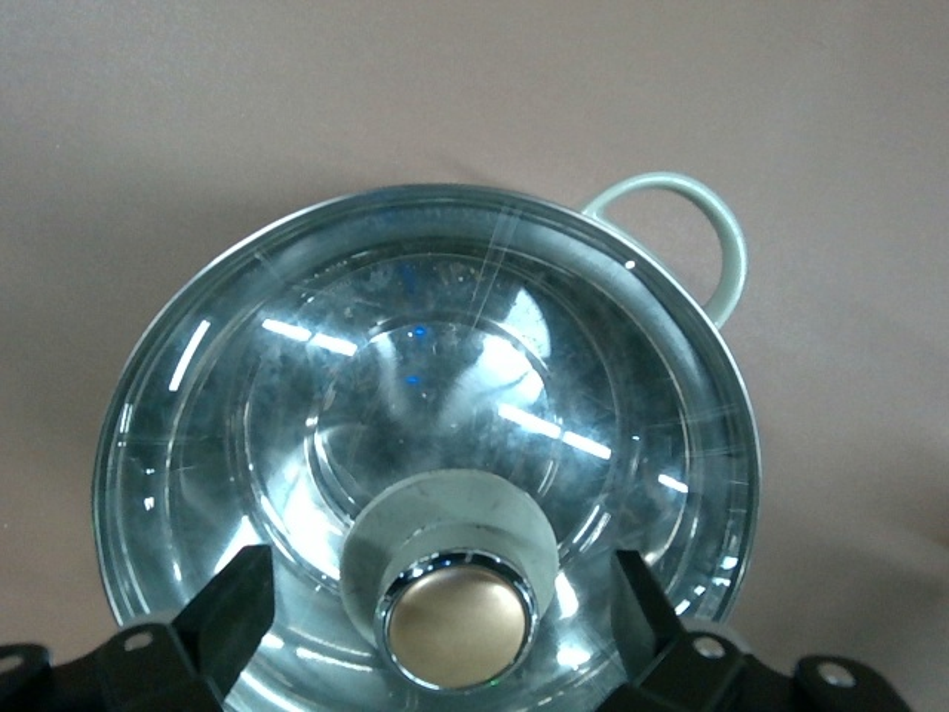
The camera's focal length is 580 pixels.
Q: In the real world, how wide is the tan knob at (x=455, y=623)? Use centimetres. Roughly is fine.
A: 4
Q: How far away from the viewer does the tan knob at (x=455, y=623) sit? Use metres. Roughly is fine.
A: 0.15
